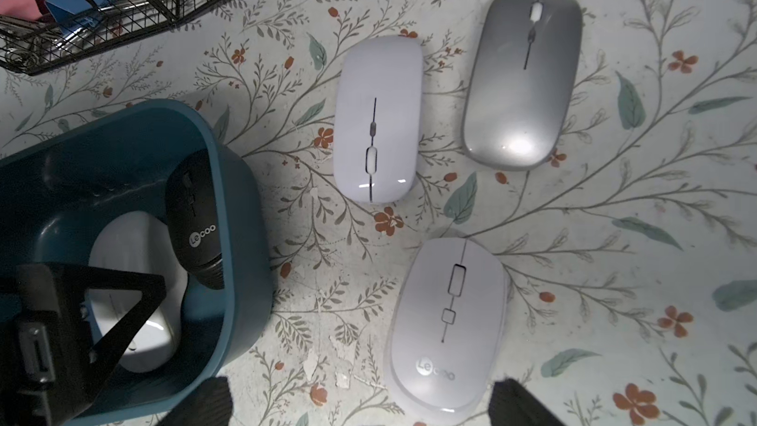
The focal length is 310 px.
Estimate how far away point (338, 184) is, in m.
0.21
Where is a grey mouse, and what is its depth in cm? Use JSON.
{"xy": [530, 43], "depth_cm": 18.6}
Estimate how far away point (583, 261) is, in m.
0.19
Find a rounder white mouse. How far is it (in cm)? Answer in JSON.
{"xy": [133, 246], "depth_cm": 22.8}
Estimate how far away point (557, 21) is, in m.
0.19
